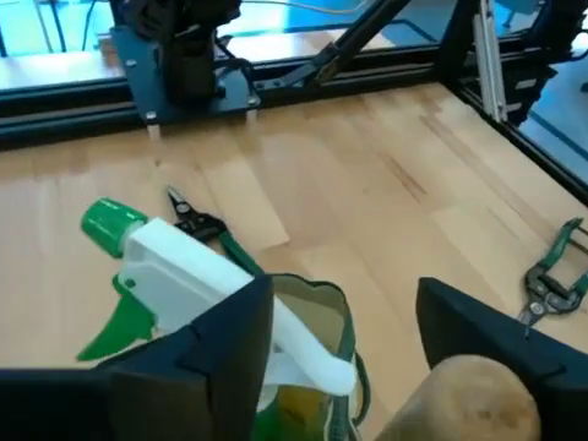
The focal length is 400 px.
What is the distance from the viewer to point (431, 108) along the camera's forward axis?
521 millimetres

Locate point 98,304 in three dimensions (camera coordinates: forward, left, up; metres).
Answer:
(0.289, 0.140, -0.061)

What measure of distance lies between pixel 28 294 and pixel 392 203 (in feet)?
1.031

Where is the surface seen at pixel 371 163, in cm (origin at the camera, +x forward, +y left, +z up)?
(43.0, -8.5, 6.2)

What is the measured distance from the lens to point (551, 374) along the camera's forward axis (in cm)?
5.7

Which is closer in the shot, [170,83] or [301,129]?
[170,83]

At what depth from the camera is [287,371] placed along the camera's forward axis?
126mm

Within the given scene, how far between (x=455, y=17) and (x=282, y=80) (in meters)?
0.253

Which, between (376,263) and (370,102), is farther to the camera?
(370,102)

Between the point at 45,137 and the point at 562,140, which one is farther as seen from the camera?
the point at 562,140

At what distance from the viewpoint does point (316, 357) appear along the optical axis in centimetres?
12.5

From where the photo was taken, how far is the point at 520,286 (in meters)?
0.341

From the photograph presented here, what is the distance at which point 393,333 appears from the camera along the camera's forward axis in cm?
29.8

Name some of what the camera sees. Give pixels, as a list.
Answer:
- green nozzle (112, 227)

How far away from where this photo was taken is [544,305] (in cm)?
32.4

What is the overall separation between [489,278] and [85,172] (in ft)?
1.249

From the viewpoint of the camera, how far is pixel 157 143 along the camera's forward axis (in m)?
0.411

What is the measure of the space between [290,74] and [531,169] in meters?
0.307
